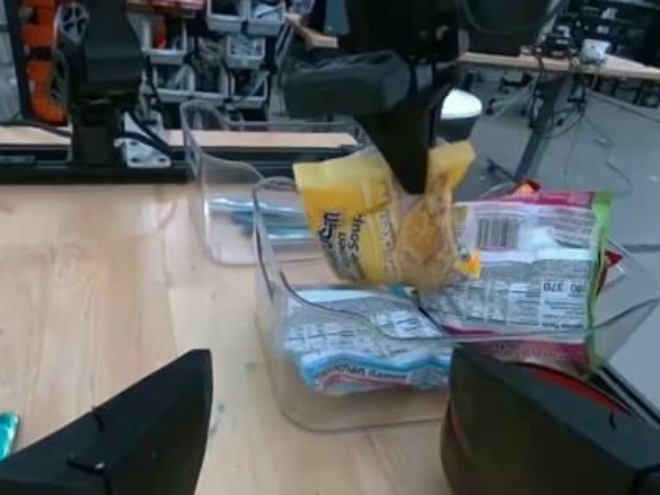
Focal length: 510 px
left or right for the yellow packet
Answer in a sentence. -> Relative to my fingers, the yellow packet is on my right.
what's the forward distance to the yellow packet from the fingertips along the gripper's pointing direction
Answer in a sentence. -> Counting only the direction the gripper points, the yellow packet is ahead of the jaw tips by 0.233 meters.
